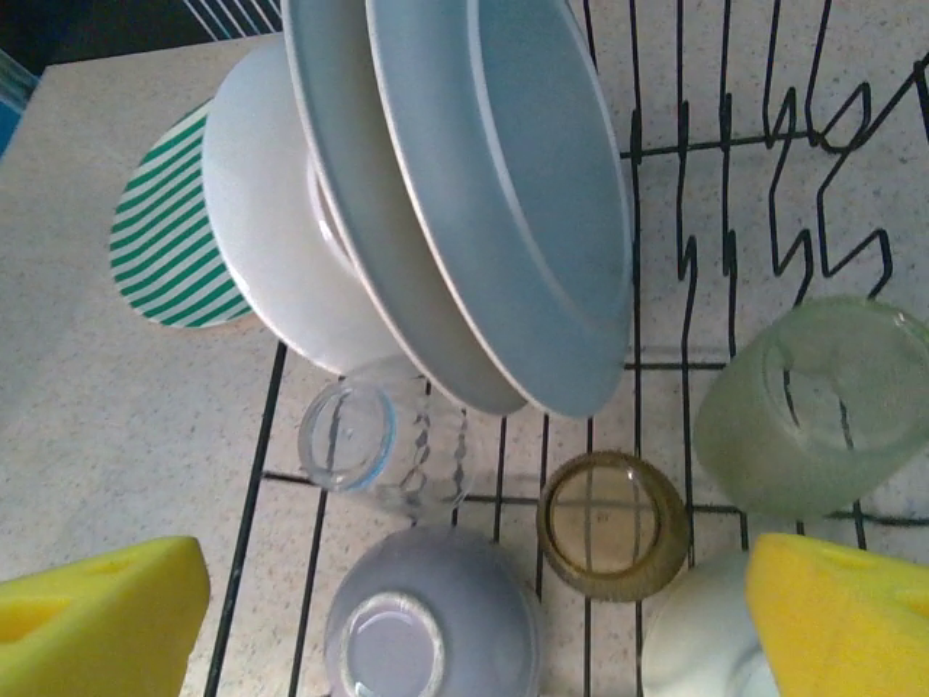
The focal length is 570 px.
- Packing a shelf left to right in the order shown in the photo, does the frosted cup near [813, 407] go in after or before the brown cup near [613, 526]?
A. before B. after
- B
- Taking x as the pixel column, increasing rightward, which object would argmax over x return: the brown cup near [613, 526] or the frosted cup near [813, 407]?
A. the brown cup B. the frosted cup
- B
